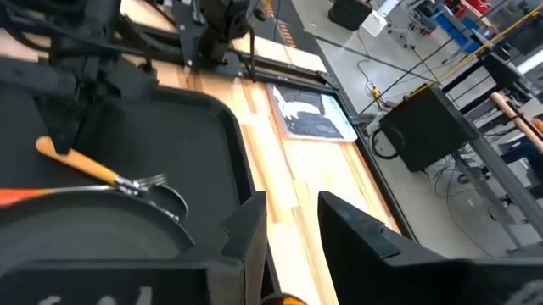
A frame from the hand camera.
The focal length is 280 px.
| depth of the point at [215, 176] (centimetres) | 43.0 |
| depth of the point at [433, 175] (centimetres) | 265.6 |
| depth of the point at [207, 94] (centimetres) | 50.0 |
